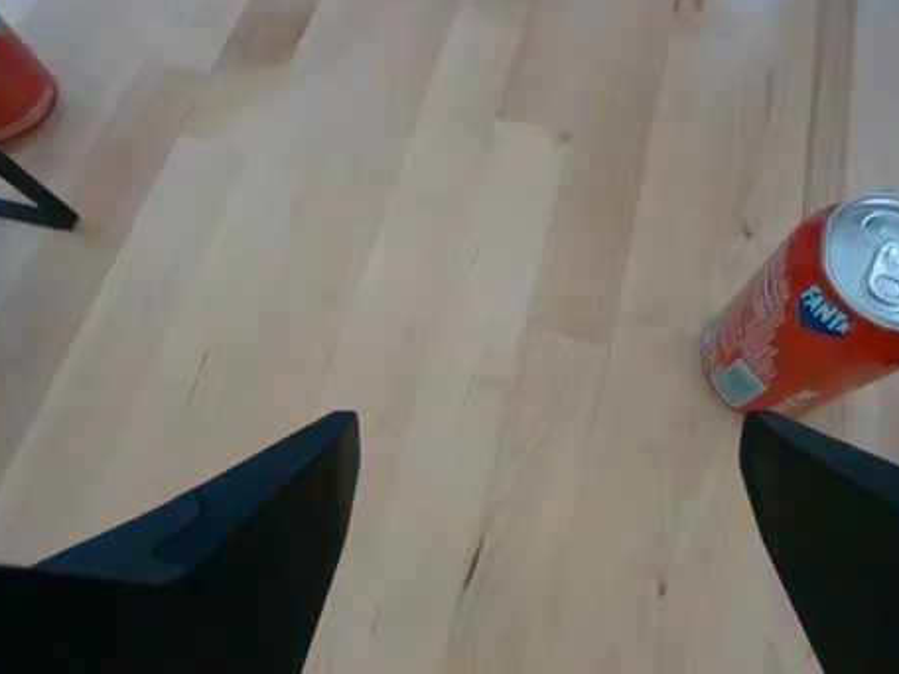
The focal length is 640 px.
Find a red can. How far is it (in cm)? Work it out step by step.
Pixel: (842, 304)
Endpoints: (798, 226), (871, 381)
Apparent size = sqrt((871 - 798)**2 + (381 - 226)**2) = 171 px
Real size ~ 6.4 cm
Depth = focal length * real size / apparent size = 640 * 6.4 / 171 = 24.0 cm
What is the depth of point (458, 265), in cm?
35.6
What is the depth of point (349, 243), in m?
0.362
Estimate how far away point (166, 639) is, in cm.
5.5
